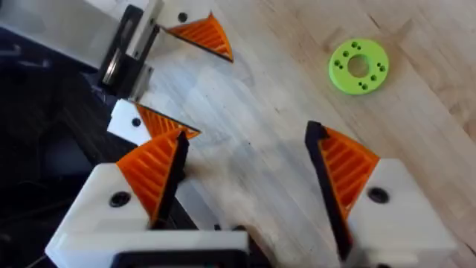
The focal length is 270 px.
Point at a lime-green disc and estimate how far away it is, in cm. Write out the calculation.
Position in the image: (355, 85)
Edges: (329, 66), (388, 66)
Span in the image = 388 - 329 = 59 px
Actual span ≈ 9.3 cm
Distance = focal length × actual span / span in the image = 270 × 9.3 / 59 = 42.6 cm
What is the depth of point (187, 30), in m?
0.308
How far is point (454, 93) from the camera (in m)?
0.441
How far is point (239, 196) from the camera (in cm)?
47.1
